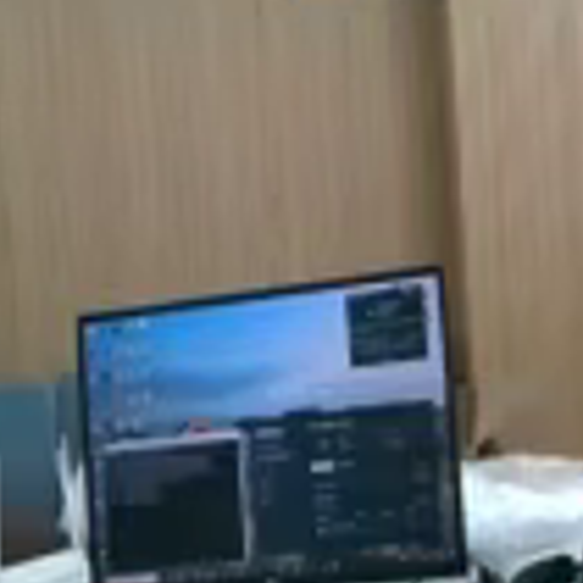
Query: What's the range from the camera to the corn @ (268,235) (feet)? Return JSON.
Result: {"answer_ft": null}
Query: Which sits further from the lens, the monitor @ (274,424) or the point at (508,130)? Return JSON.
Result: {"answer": "point at (508,130)"}
